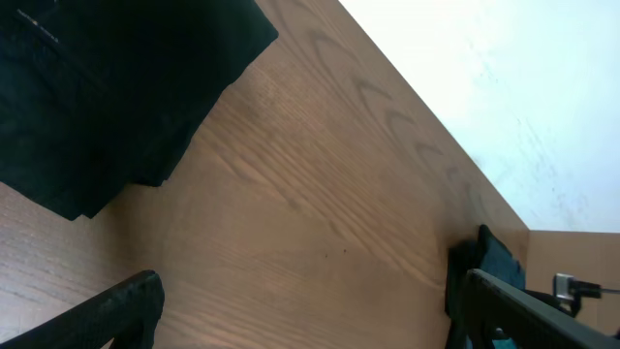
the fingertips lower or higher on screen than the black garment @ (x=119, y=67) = lower
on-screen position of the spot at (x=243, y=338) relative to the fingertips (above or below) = below
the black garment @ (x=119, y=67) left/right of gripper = left
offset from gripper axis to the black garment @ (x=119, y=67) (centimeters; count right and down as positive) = (-14.8, -4.1)
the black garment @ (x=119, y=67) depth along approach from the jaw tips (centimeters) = 18.1
